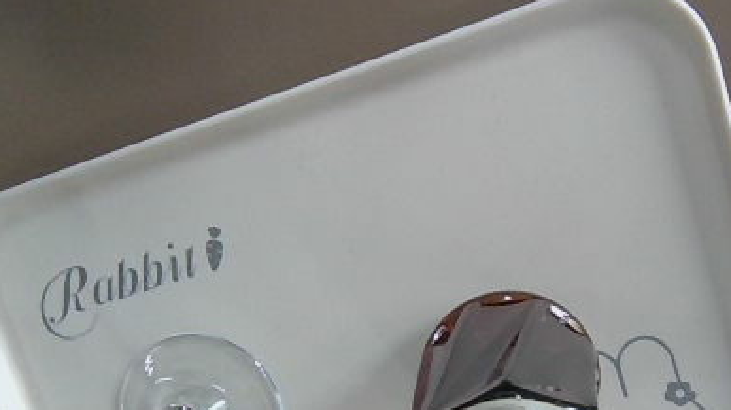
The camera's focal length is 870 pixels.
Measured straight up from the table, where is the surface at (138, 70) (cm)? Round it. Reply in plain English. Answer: Its height is 0 centimetres.
